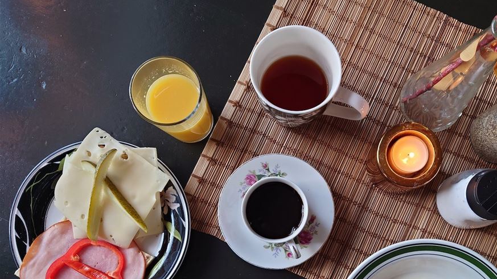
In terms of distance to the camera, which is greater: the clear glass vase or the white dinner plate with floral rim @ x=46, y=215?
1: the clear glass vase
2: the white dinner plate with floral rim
2
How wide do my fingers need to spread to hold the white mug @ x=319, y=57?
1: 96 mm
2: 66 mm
1
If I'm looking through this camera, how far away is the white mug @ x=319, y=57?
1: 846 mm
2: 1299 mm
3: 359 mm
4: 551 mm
4
